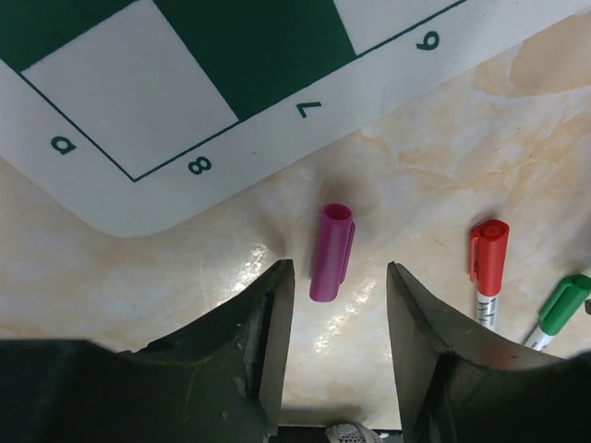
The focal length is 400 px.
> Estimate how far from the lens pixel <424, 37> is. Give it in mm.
105 millimeters.
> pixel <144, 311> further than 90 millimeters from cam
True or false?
True.
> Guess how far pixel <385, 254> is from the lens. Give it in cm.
16.2 centimeters.
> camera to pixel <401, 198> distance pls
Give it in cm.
14.4 centimeters.
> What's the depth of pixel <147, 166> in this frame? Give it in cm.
12.1 centimeters.
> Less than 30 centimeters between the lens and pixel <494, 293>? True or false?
True.
